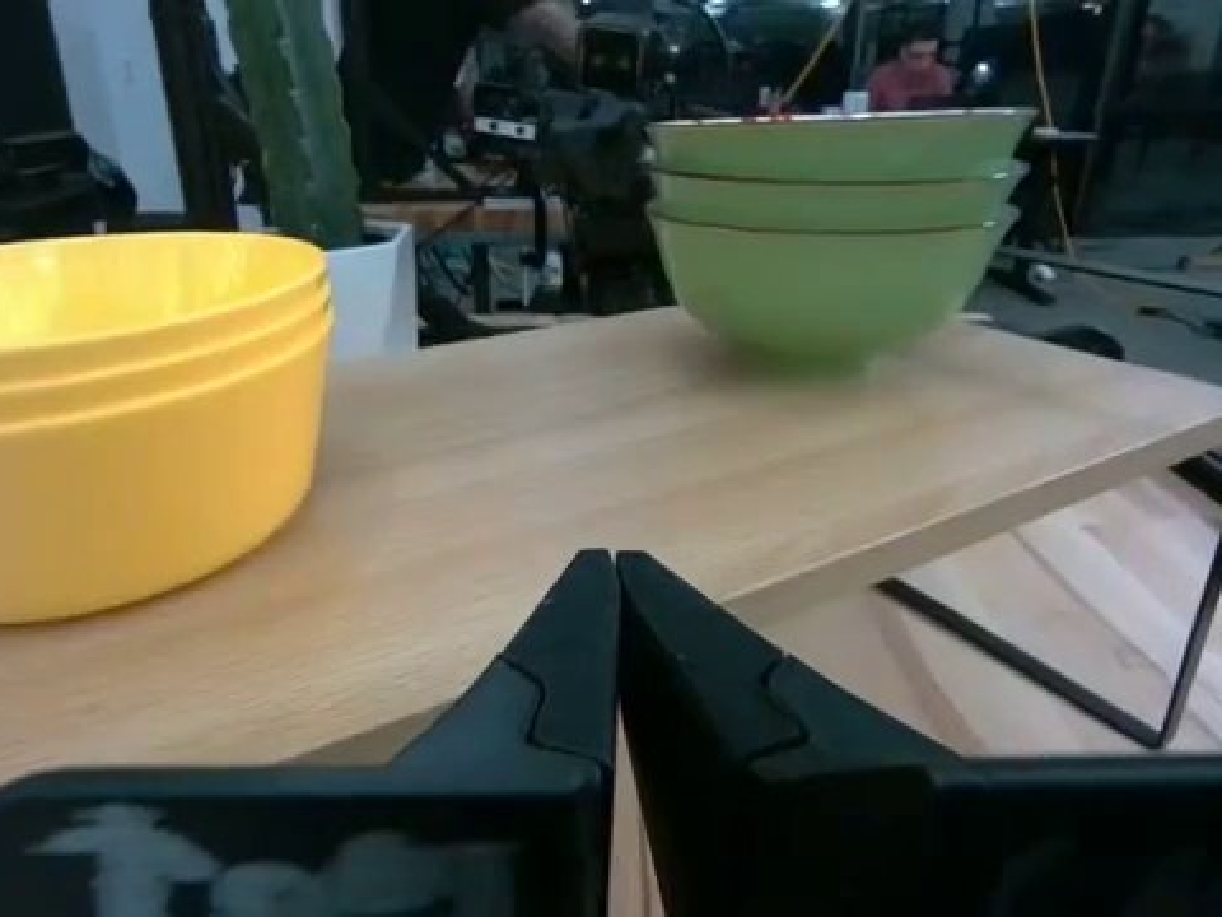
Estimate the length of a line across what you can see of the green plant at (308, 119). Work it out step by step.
Actual size ≈ 6.1 cm
Endpoints: (257, 131), (342, 112)
Size in pixels = sqrt((342 - 257)^2 + (131 - 112)^2) = 87 px
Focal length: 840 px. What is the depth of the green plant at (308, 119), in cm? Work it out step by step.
Distance from the camera = focal length * actual size / size in pixels = 840 * 6.1 / 87 = 58.9 cm
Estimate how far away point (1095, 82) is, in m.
4.231
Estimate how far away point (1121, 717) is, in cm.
33.4
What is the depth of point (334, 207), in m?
0.611
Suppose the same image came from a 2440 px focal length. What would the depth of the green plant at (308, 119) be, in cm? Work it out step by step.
Distance from the camera = focal length * actual size / size in pixels = 2440 * 6.1 / 87 = 171.1 cm
